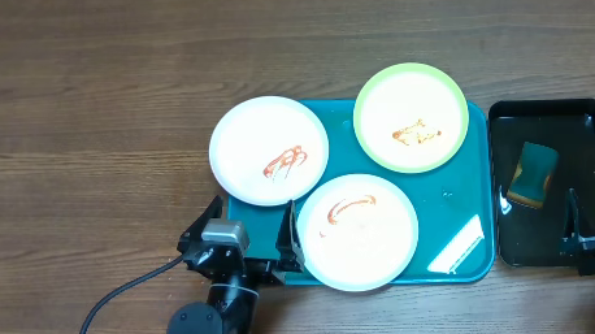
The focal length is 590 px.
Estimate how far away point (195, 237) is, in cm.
71.8
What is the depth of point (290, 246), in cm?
69.5
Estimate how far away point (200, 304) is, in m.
0.607
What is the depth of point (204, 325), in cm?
59.8
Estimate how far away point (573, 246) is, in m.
0.688
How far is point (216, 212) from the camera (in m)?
0.767
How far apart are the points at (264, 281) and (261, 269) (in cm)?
5.1
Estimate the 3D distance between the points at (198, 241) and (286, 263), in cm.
11.2
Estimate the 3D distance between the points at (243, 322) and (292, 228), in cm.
13.0
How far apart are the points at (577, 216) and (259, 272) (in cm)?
38.2
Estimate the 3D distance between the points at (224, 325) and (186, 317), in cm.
3.9
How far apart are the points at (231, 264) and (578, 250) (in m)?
0.403
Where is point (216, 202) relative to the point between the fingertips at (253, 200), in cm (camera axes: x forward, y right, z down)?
-0.1, -4.8, 0.2
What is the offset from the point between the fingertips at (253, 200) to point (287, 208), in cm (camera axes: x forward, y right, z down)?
-2.4, 4.8, 0.8
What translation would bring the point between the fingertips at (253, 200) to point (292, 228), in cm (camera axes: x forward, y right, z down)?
-1.4, 5.2, 3.3
